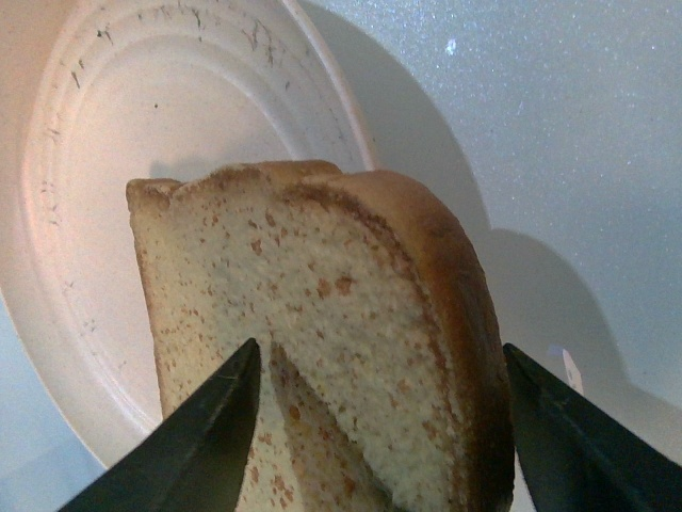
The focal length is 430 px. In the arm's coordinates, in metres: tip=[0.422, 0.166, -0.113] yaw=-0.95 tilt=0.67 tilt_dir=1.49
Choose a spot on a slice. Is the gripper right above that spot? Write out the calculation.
Slice: pixel (341, 341)
Spot straight below the gripper: (374, 355)
Gap right in the image ≈ 0.000 m
Gap up in the image ≈ 0.007 m
Image right, in the arm's axes = (cos(yaw), sin(yaw)) = (cos(-0.95), sin(-0.95)) = (0.582, -0.813)
Image up, in the arm's axes = (-sin(yaw), cos(yaw)) = (0.813, 0.582)
Move = gap right × image right + gap up × image up = 0.000 × (0.582, -0.813) + 0.007 × (0.813, 0.582) = (0.006, 0.004) m
New position = tip + move = (0.422, 0.166) + (0.006, 0.004) = (0.428, 0.170) m
Length of the move = √(0.006² + 0.004²) = 0.007 m
Lined up (within 0.02 m)? 0.007 < 0.02, so yes
